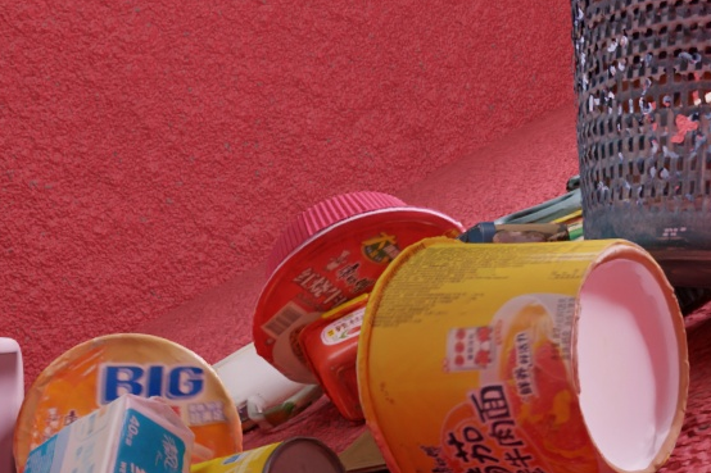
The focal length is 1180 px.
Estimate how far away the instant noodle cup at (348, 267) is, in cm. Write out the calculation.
Edges: (434, 209), (278, 371)
True span ~ 18.2 cm
Apparent span = sqrt((434 - 278)**2 + (371 - 209)**2) = 225 px
Distance = focal length * true span / apparent span = 1180 * 18.2 / 225 = 95.4 cm
